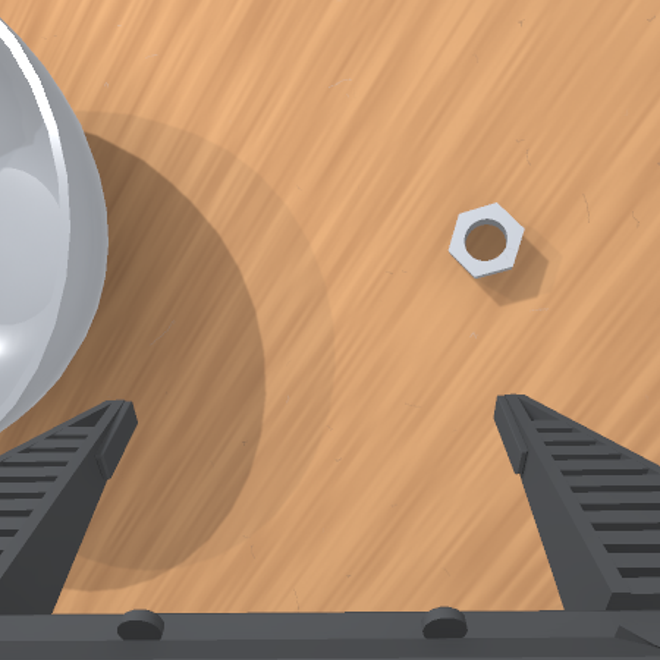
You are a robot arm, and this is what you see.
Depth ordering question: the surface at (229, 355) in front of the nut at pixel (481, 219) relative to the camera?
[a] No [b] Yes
[a]
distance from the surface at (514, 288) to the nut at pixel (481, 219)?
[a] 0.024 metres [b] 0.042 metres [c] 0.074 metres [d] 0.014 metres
[a]
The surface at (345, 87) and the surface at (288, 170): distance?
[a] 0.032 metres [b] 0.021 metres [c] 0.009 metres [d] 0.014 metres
[a]
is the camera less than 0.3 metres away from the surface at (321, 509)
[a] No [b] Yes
[b]
